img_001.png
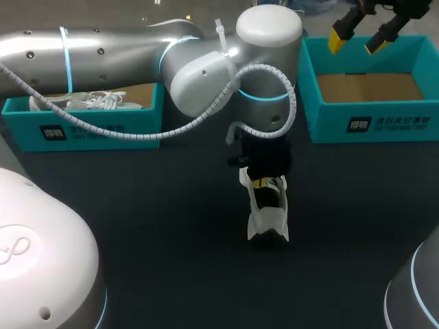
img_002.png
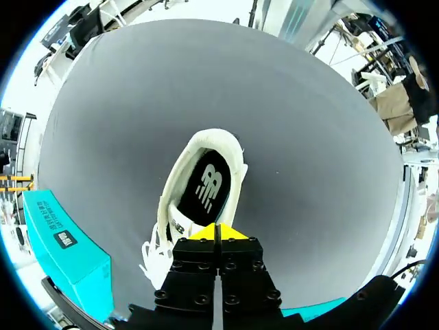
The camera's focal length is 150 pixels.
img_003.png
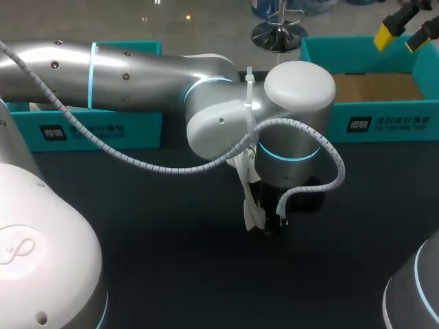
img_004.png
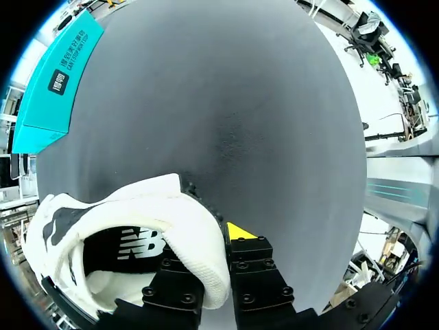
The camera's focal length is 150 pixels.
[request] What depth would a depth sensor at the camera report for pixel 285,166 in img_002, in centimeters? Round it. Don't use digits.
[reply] Twenty-three centimetres.
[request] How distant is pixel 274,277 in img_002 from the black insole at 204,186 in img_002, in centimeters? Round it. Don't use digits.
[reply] Twenty-four centimetres.
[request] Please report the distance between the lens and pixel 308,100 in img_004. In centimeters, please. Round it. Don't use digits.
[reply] Nineteen centimetres.
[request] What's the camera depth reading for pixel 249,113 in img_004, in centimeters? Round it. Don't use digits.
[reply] Nineteen centimetres.
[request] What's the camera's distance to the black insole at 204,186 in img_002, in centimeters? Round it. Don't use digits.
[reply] Nineteen centimetres.
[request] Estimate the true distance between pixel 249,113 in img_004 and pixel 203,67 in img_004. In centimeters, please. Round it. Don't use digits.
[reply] Ten centimetres.
